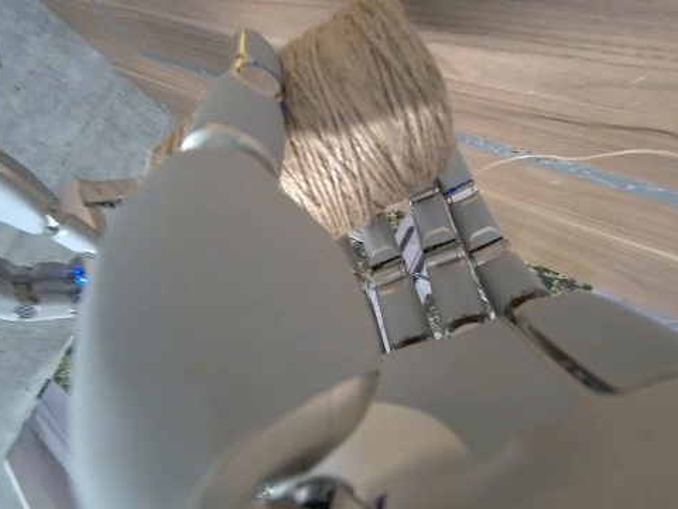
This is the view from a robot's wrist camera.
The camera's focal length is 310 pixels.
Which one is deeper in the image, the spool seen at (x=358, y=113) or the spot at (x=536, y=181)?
the spot at (x=536, y=181)

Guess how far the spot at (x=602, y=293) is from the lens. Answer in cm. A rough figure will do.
roughly 48 cm

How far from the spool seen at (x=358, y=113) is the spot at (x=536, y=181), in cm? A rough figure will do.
roughly 32 cm

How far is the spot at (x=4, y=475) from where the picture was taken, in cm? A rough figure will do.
roughly 87 cm

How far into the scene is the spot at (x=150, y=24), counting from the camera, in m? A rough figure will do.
roughly 0.49 m

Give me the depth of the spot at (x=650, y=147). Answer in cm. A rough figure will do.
roughly 23 cm

